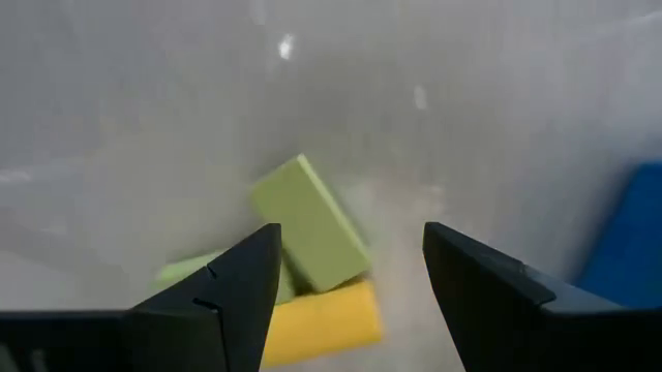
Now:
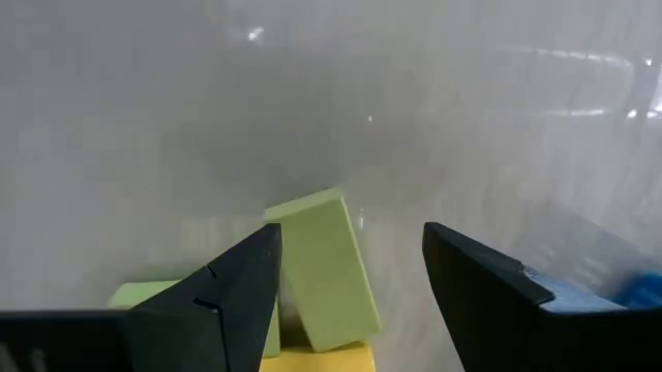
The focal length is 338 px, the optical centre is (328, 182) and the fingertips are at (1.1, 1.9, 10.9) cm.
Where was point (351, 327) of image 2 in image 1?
[345, 266]
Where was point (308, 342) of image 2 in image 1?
[313, 289]
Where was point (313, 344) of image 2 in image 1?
[317, 287]
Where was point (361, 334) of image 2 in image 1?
[355, 271]
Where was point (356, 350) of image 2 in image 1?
[354, 287]
